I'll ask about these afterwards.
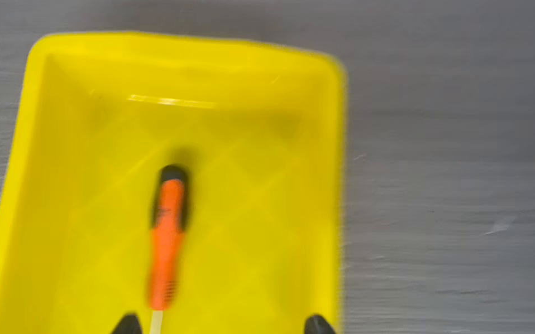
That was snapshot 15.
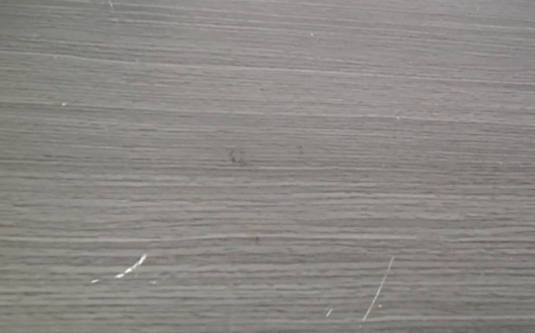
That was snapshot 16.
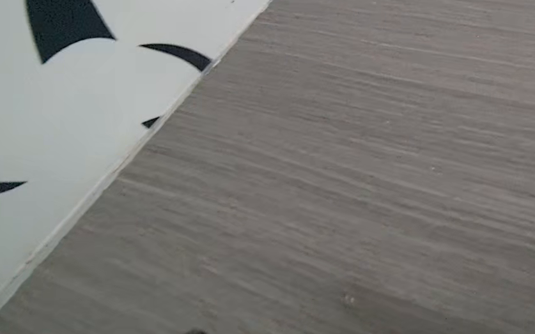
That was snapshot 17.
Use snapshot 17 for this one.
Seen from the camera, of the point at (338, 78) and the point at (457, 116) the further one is the point at (338, 78).
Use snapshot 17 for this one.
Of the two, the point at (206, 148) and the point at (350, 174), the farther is the point at (206, 148).
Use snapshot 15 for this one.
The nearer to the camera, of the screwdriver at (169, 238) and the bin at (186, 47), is the bin.
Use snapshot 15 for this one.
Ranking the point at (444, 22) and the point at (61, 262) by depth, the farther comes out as the point at (444, 22).
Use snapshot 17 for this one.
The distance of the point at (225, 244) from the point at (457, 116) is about 12.6 centimetres.
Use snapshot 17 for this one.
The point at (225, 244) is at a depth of 21.3 centimetres.
